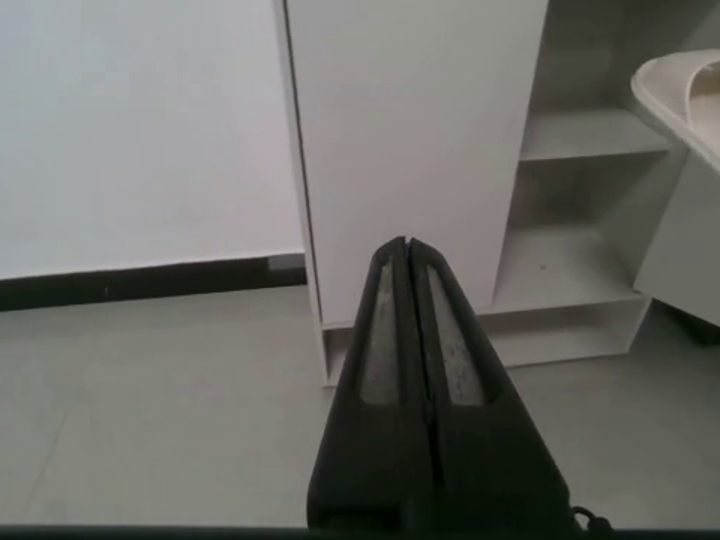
Let me know the depth of pixel 170,384. Roughly is fine. Tell me briefly.
Estimated at 0.86 m.
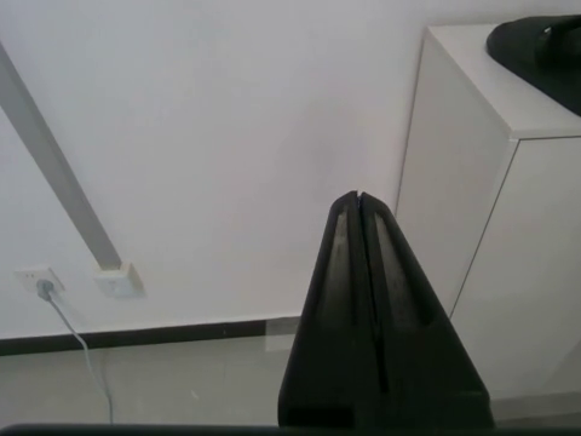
Let me know the depth of pixel 189,247. Roughly is fine. Tell me briefly.
Estimated at 0.88 m.
